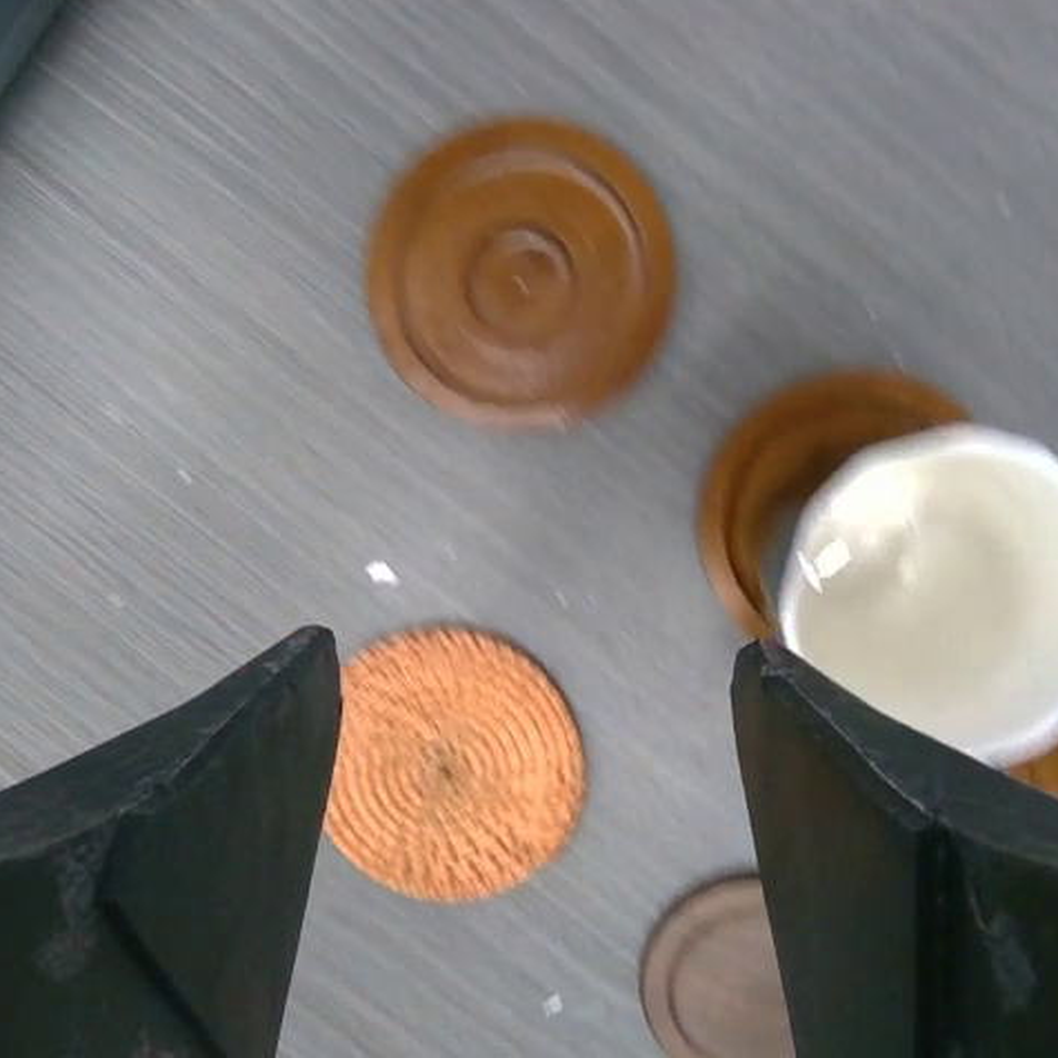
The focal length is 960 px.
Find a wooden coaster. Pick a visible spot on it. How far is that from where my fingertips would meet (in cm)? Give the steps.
Where the fingertips would meet: at (533, 653), depth ≈ 14.9 cm
Wooden coaster: at (456, 790), depth ≈ 36.8 cm
Ahead = object depth - fingertip depth = 36.8 - 14.9 = 21.9 cm
Right of the fingertips ≈ -3.4 cm
Down from the fingertips ≈ 7.9 cm
Total distance = √(ahead² + right² + down²) = √(21.9² + (-3.4)² + 7.9²) = 23.5 cm
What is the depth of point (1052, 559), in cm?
23.4
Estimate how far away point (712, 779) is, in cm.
36.8
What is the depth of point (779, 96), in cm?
33.5
